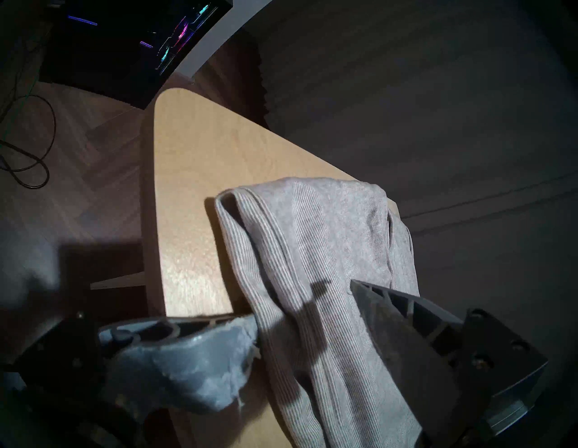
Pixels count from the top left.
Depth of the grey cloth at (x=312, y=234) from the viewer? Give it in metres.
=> The depth is 0.136 metres.
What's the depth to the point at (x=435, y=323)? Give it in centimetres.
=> The camera is 6.5 centimetres from the point at (x=435, y=323).
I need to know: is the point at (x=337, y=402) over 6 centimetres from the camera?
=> yes
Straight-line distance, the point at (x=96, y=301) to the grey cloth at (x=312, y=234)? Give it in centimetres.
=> Straight line: 77.0 centimetres.
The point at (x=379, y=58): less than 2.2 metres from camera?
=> yes
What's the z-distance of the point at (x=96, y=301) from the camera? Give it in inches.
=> It's about 22.8 inches away.
